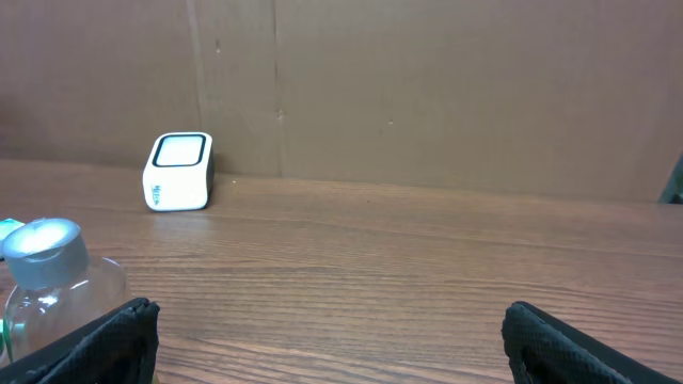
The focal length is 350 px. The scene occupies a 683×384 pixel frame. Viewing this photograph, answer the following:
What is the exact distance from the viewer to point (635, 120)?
53.0cm

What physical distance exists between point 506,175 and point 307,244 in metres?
0.37

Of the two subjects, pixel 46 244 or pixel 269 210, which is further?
pixel 269 210

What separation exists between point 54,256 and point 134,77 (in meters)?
0.55

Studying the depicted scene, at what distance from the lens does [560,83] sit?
0.52 meters

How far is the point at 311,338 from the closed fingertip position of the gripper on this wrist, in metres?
0.24

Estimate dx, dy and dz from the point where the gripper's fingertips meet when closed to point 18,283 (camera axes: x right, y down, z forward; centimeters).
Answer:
(-15.7, 1.1, 7.4)

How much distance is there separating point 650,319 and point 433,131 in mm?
362

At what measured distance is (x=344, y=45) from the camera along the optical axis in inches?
21.31

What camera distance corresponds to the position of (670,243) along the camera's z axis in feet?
1.55

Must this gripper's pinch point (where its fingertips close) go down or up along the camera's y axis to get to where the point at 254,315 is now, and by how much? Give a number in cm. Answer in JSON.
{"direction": "down", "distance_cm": 8.7}

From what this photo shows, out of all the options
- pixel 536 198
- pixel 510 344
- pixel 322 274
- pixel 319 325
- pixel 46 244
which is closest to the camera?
pixel 510 344

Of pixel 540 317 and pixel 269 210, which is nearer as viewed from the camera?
pixel 540 317

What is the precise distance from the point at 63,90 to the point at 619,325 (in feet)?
2.97

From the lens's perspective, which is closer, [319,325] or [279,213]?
[319,325]

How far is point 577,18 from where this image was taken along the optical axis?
48.5cm

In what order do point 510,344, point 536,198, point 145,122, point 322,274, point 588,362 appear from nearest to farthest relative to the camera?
point 588,362 < point 510,344 < point 322,274 < point 536,198 < point 145,122

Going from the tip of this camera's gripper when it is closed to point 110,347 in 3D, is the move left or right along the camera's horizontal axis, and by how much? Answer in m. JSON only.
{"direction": "left", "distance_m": 0.048}

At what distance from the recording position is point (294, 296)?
36.2cm

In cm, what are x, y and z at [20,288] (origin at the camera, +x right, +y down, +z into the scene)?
(-15.8, 4.9, 17.1)

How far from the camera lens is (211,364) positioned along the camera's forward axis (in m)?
0.29

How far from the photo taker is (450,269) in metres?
0.41

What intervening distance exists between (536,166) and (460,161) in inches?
4.94

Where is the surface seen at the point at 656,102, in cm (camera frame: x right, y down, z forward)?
(48.0, -13.2, 51.7)

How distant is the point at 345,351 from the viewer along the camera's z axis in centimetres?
30.1

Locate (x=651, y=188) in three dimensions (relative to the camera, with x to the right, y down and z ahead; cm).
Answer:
(52.3, -0.4, 57.2)

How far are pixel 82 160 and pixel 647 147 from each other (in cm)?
102.9
